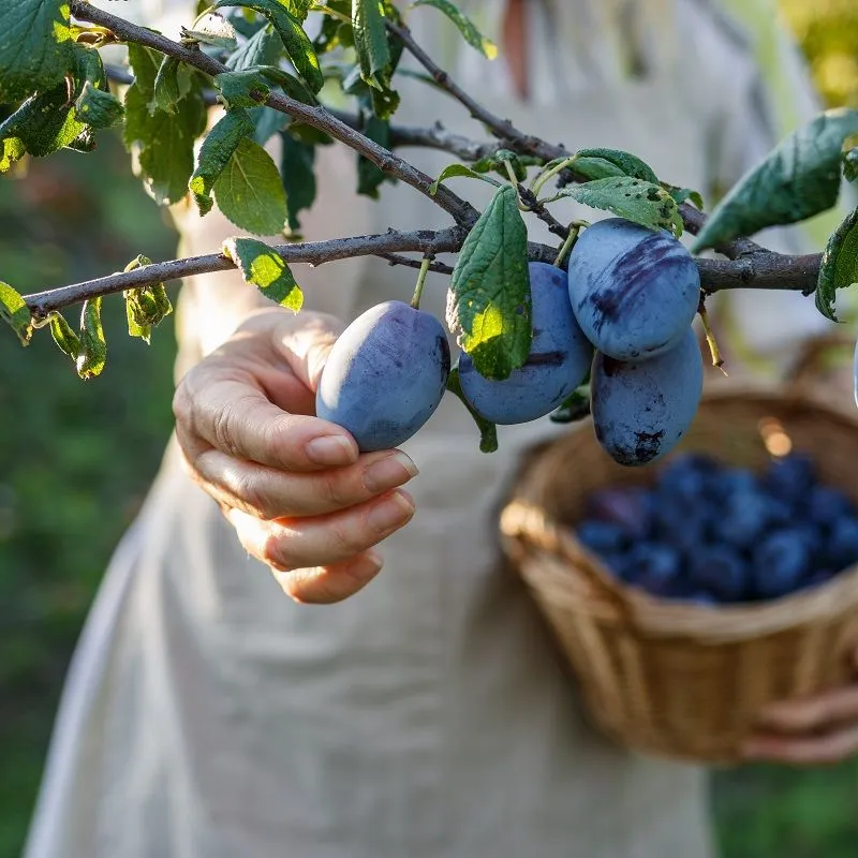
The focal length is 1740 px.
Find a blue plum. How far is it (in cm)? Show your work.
Position in the image: (542, 361)
Endpoints: (501, 424), (566, 276)
Apparent span = sqrt((566 - 501)^2 + (424 - 276)^2) = 162 px
Physical span: about 4.9 cm
Depth = focal length * physical span / apparent span = 1740 * 4.9 / 162 = 52.6 cm
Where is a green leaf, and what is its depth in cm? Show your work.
Position in the image: (493, 289)
Endpoints: (490, 379), (501, 188)
Apparent span = sqrt((501 - 490)^2 + (379 - 188)^2) = 191 px
Physical span: about 5.4 cm
Depth = focal length * physical span / apparent span = 1740 * 5.4 / 191 = 49.2 cm
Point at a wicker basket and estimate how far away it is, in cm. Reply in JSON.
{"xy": [713, 646], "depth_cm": 96.5}
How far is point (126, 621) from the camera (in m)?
1.11
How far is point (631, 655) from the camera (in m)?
0.98
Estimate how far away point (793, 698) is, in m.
1.06
